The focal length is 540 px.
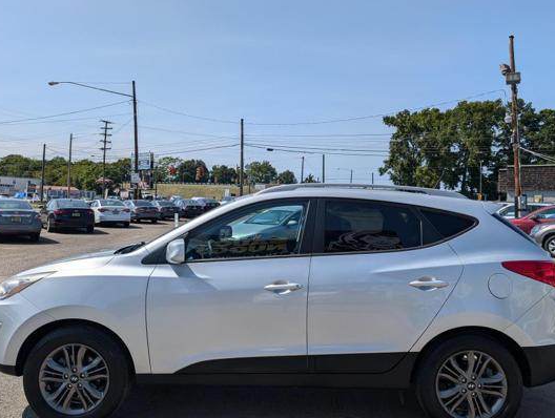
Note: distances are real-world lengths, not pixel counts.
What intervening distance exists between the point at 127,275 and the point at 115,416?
1.15 meters

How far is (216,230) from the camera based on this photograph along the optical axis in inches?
163

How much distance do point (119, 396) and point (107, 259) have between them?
1006mm

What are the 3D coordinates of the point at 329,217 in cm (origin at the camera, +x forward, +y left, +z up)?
(412, -40, -7)

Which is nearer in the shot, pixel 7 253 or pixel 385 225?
pixel 385 225

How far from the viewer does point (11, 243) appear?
18.0 meters

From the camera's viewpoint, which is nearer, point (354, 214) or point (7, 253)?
point (354, 214)

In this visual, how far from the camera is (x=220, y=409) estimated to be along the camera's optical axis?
4.46 meters

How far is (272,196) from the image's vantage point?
419 centimetres

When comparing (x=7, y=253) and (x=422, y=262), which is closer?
(x=422, y=262)

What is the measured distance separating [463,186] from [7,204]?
184 feet

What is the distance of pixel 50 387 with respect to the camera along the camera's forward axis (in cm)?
408

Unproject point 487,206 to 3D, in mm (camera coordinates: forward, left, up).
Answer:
(4305, -1687, 21)

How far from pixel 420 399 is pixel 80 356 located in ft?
8.26

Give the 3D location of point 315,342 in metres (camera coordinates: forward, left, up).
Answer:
(3.90, -0.28, -0.97)

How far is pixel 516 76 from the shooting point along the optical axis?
90.9 ft

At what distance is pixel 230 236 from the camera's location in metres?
4.14

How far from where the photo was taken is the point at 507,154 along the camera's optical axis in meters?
63.9

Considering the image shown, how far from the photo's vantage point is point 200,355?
12.9 feet

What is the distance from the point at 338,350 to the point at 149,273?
149 cm

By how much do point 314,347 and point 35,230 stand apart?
662 inches
